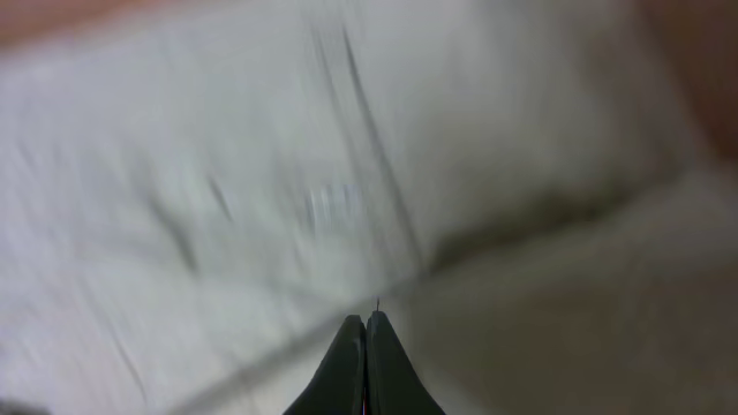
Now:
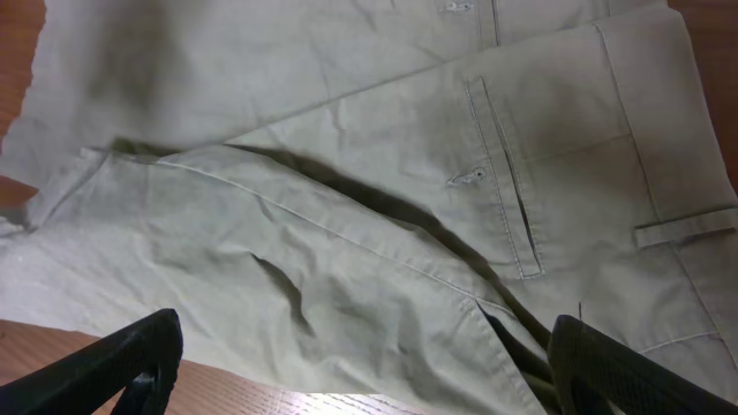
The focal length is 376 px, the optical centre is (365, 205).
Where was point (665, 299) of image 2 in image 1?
out of view
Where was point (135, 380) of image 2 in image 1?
on the gripper
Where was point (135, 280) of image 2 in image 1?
out of view
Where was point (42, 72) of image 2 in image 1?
out of view
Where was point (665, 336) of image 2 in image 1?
out of view
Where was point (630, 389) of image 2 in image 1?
on the gripper
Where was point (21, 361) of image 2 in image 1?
out of view
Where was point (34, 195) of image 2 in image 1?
out of view
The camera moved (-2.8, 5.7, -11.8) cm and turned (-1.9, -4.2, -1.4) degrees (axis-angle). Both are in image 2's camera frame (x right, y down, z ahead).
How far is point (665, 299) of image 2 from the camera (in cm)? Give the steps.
In image 1: out of view, so can't triangulate
Depth ≈ 21.3 cm
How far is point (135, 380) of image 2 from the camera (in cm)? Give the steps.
In image 1: it moves with the camera, so can't triangulate
Depth ≈ 8.2 cm
